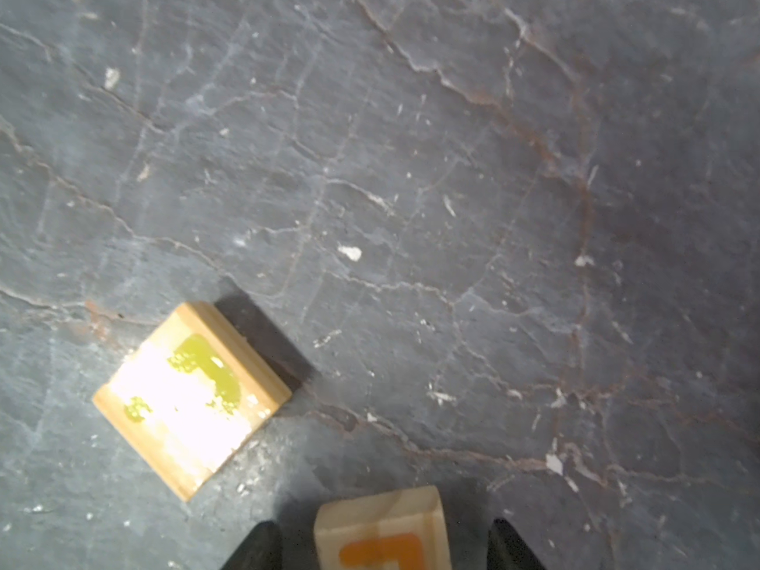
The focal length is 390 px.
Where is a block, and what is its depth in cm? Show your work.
Location: (193, 393)
Edge pixels: (140, 345), (240, 445)
Apparent size = √((240 - 140)² + (445 - 345)²) = 141 px
Physical size ≈ 2.9 cm
Distance = focal length · physical size / apparent size = 390 · 2.9 / 141 = 8.0 cm
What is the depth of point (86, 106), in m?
0.097
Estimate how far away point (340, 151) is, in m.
0.097
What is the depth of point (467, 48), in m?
0.097
